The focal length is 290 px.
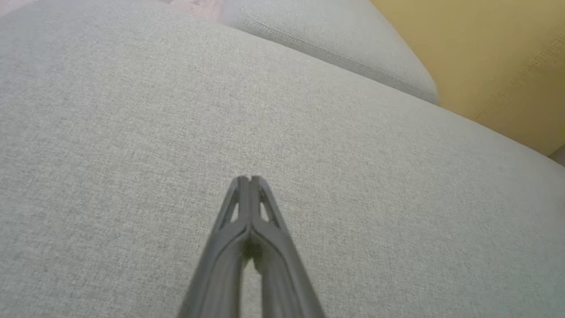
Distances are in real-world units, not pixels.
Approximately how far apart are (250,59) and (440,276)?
296mm

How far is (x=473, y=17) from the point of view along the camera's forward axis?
78.9cm

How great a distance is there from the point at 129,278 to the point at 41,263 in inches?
1.78

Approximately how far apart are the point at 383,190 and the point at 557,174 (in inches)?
18.45

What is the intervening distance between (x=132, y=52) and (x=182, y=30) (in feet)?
0.324

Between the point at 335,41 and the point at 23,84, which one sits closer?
the point at 23,84

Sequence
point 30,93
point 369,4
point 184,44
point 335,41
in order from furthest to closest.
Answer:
point 369,4
point 335,41
point 184,44
point 30,93

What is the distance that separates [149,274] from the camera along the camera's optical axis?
5.98 inches

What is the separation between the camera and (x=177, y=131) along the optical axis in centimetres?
22.1

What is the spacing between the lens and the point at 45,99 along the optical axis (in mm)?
192

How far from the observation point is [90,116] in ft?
0.647

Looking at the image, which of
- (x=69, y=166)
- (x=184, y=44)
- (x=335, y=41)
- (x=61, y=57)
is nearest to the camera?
(x=69, y=166)

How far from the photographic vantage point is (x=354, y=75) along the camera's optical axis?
1.568ft

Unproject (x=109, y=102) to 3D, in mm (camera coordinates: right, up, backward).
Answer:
(-138, 46, -214)

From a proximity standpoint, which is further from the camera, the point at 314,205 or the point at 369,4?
the point at 369,4

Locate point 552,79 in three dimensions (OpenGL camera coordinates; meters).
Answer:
(0.566, 0.167, -0.642)

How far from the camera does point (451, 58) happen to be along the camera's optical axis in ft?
2.679

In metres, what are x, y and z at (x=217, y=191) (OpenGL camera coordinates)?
(-0.047, -0.024, -0.201)

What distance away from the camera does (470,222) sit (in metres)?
0.297

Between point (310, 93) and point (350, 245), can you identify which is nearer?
point (350, 245)

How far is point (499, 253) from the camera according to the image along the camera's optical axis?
0.941 ft

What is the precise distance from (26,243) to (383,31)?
0.911 m

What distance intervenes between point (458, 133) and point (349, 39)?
0.352 metres
